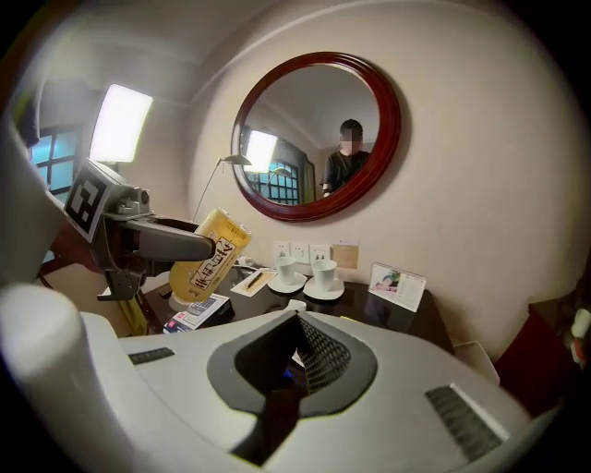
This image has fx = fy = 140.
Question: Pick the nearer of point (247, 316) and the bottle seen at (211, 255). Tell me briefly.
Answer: The bottle seen at (211, 255), by the look of it.

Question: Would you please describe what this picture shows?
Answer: A gripper holds a yellow container over a dark desk with white cups, saucers and cards, below a round wood-framed mirror reflecting a person and a bright lamp.

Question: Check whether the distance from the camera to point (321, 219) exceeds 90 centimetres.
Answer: no

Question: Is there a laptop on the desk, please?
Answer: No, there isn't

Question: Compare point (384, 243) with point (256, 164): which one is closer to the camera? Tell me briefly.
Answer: Pretty sure it's point (384, 243).

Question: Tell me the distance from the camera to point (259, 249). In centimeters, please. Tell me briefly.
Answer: Around 73.0 centimetres.

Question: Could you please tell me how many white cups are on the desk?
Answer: Two cups

